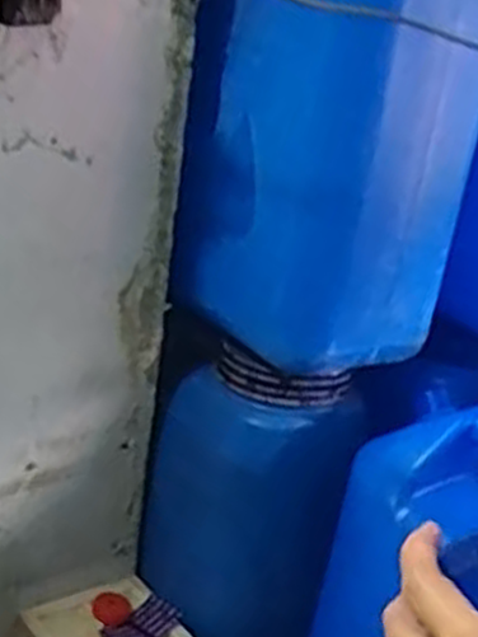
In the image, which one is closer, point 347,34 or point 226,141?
point 347,34

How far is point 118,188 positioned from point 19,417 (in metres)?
0.215

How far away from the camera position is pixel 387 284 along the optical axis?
833 millimetres

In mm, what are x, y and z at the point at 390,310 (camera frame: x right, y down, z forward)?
(128, -4, 851)

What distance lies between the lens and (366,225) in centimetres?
79.2

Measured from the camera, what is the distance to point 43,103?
2.459 feet

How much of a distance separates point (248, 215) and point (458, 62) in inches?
7.59

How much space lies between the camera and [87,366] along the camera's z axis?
86.6 cm

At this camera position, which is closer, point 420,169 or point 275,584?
point 420,169

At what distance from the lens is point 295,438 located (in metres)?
0.880

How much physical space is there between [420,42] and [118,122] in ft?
0.762

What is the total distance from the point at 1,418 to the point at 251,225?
27.0 centimetres

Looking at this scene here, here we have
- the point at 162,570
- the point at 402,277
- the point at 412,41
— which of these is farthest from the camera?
the point at 162,570

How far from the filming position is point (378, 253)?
0.811 metres

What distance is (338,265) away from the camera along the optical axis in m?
0.797

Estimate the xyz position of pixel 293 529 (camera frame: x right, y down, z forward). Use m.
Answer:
(0.052, 0.201, 0.911)

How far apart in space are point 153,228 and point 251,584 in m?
0.351

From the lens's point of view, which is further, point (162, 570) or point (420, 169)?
point (162, 570)

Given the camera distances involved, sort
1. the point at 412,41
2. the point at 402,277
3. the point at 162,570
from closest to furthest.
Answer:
the point at 412,41
the point at 402,277
the point at 162,570

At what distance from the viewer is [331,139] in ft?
2.564

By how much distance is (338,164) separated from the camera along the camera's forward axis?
2.553 feet

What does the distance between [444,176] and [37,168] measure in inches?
12.90

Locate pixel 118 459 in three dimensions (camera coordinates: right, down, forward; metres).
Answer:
(-0.118, 0.138, 0.937)
